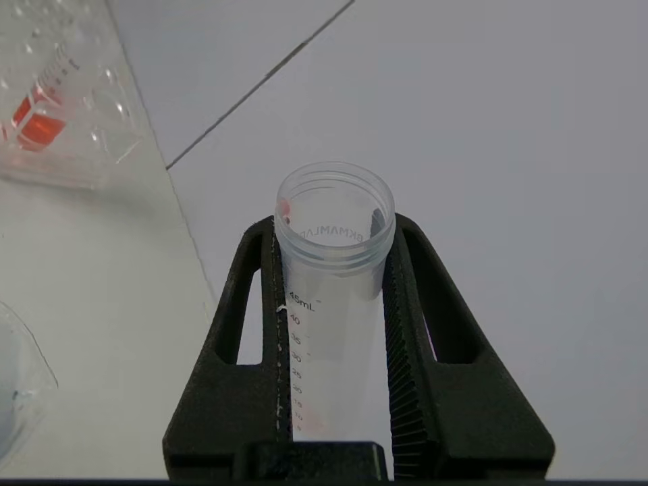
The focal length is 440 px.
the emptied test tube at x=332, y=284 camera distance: 150 millimetres
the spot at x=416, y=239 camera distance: 157 millimetres
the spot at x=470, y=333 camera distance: 122 millimetres
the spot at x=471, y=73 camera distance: 314 millimetres
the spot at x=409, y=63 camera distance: 336 millimetres
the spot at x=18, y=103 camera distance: 332 millimetres
